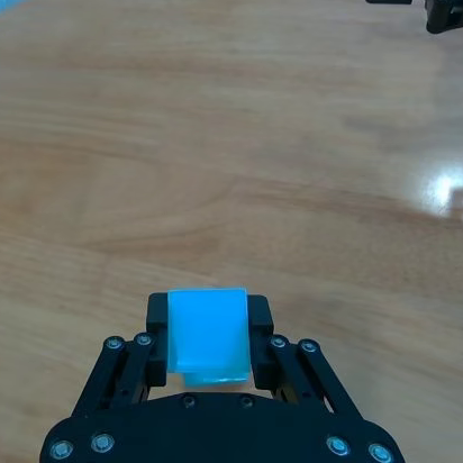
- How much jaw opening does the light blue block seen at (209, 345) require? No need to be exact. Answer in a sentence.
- The light blue block seen at (209, 345) has a width of 1 inch.
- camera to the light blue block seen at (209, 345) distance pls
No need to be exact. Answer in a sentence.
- The range from the camera to the light blue block seen at (209, 345) is 6 inches.
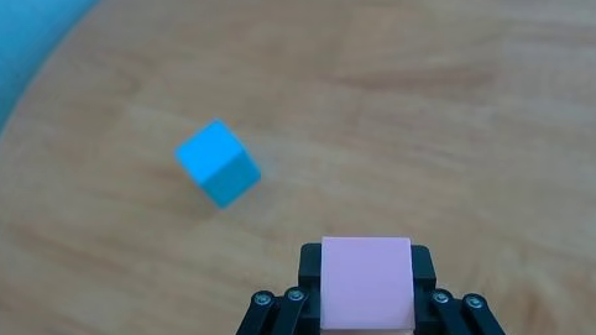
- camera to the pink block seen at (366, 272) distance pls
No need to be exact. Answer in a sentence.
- The range from the camera to the pink block seen at (366, 272) is 6 inches.
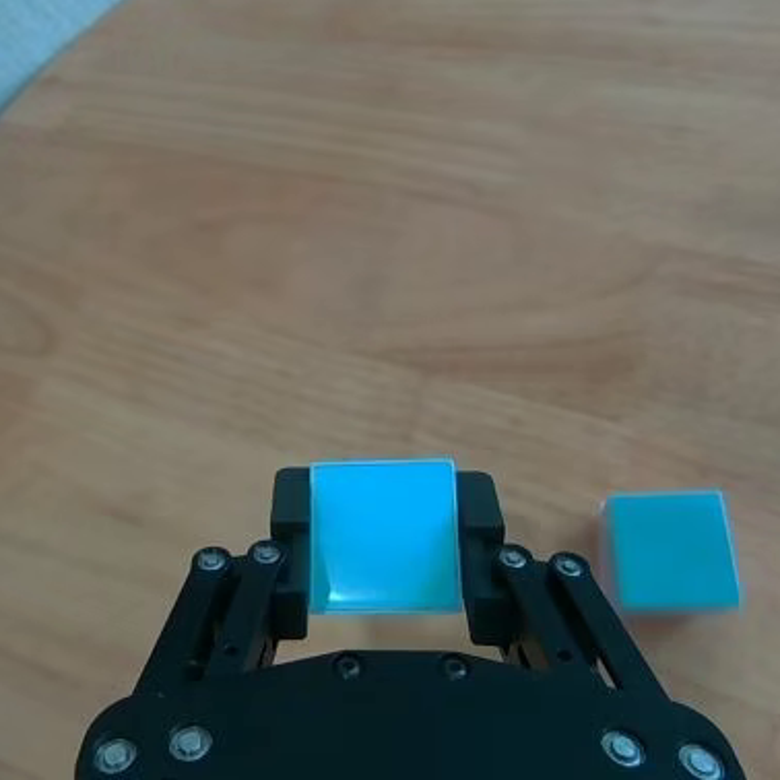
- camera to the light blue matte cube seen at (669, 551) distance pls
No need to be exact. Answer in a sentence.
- The range from the camera to the light blue matte cube seen at (669, 551) is 8 inches.
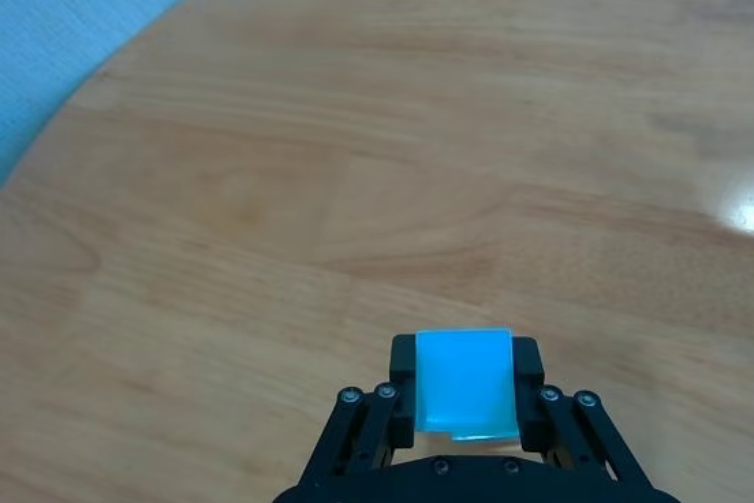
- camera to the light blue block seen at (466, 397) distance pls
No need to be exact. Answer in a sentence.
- The range from the camera to the light blue block seen at (466, 397) is 6 inches.
